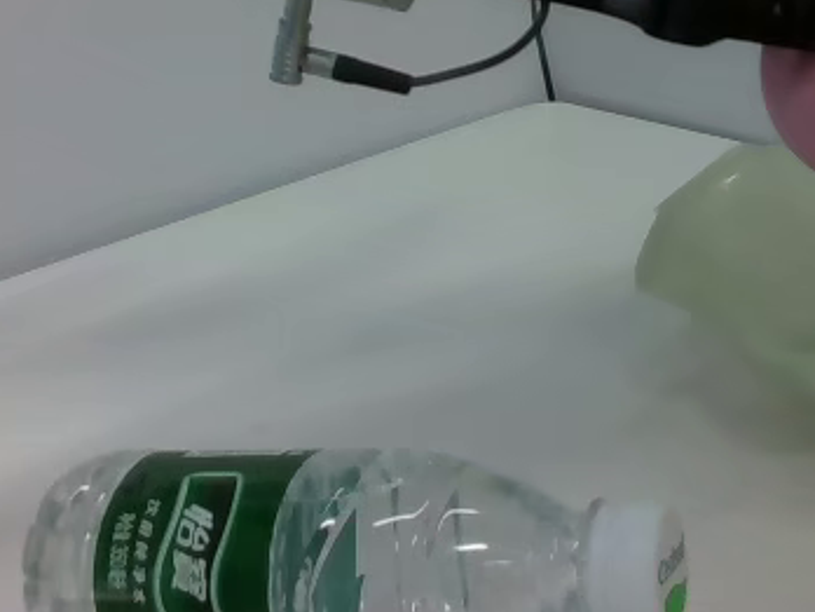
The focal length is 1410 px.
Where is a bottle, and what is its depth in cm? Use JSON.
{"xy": [396, 570], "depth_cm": 35.2}
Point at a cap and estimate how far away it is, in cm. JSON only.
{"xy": [635, 547], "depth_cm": 33.8}
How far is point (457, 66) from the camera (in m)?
0.929
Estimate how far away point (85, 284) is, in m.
0.767
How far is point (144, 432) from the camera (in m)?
0.568
